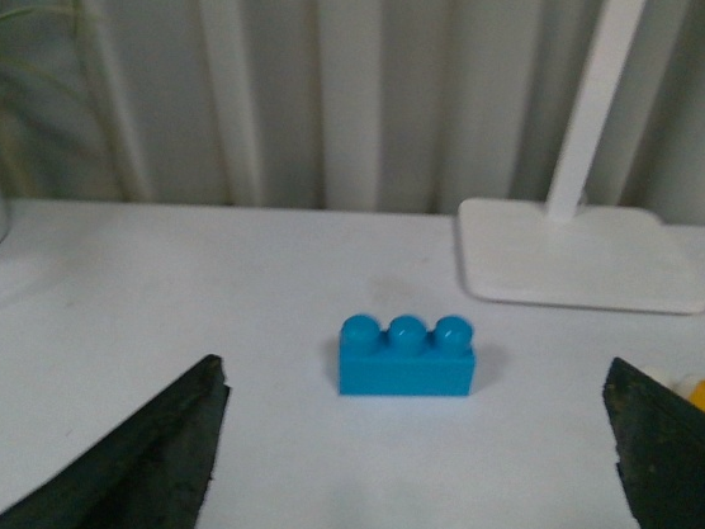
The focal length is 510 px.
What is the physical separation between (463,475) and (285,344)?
0.572 ft

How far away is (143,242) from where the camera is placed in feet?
1.78

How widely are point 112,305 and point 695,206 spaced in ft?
2.14

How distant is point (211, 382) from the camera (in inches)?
3.54

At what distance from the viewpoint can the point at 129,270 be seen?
1.642 ft

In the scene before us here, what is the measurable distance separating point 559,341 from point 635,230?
20.1cm

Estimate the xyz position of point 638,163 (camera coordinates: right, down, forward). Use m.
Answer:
(0.354, -0.126, 0.621)

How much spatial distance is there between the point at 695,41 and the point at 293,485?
603mm

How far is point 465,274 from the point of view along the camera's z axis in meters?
0.47

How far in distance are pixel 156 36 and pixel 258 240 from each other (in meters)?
0.25

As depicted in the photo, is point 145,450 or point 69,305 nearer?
point 145,450

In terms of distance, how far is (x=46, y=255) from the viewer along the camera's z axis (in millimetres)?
519

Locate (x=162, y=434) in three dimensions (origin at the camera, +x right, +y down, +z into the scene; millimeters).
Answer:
(-28, 25, 74)

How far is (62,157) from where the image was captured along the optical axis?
64.3cm

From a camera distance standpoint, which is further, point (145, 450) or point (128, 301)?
point (128, 301)

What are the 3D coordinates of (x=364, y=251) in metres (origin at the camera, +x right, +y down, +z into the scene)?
(0.013, -0.013, 0.534)

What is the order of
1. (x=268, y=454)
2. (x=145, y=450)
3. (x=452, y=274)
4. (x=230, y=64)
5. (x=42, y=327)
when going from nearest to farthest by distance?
1. (x=145, y=450)
2. (x=268, y=454)
3. (x=42, y=327)
4. (x=452, y=274)
5. (x=230, y=64)

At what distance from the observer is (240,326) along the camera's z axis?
433 millimetres

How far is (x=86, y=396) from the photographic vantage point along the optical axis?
37.0cm

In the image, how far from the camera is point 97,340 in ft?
1.37

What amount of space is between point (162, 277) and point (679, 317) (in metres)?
0.48

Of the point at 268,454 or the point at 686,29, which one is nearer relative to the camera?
the point at 268,454

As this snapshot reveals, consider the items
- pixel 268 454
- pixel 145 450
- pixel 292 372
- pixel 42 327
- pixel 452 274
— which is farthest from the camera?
pixel 452 274
